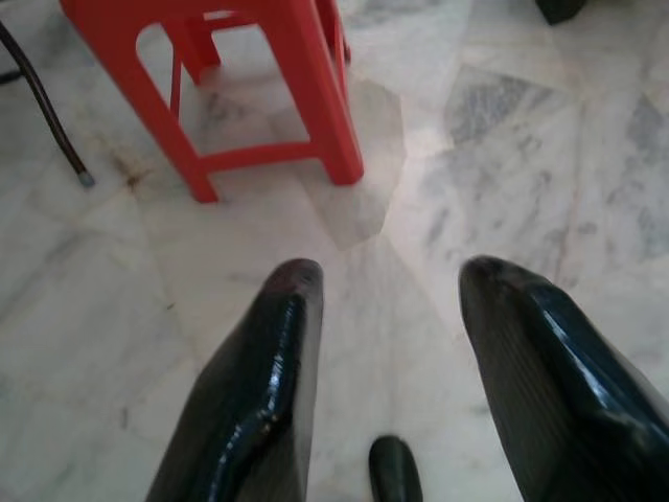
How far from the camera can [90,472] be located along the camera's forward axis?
30.72 inches

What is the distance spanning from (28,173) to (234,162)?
56.1cm

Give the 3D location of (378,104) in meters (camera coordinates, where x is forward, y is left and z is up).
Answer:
(0.882, -0.095, 0.294)

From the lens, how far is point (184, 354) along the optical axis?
2.650 ft

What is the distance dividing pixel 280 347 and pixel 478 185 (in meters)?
0.80

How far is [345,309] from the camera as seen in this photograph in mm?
758

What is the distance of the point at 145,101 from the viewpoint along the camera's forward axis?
610mm

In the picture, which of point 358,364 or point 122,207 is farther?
point 122,207

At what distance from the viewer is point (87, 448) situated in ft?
2.60

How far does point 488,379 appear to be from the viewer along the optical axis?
88 millimetres

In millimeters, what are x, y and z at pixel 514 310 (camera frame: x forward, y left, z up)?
(72, -31, -11)

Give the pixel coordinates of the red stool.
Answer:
(256, 74)

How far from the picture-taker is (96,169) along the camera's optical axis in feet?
3.11

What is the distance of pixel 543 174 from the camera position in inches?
31.08

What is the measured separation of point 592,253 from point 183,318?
760mm

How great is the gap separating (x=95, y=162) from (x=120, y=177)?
80 millimetres

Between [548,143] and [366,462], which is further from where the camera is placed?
[548,143]

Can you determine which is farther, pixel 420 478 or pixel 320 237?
pixel 320 237
